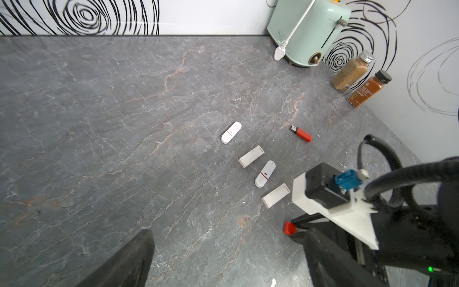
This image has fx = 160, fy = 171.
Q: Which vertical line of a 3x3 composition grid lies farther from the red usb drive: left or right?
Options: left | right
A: left
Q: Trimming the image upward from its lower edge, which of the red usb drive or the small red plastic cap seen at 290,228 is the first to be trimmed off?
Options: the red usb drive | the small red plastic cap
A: the small red plastic cap
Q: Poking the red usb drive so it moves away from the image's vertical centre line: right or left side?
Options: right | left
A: left
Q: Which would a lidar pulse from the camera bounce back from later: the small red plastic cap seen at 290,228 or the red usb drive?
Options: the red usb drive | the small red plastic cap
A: the red usb drive
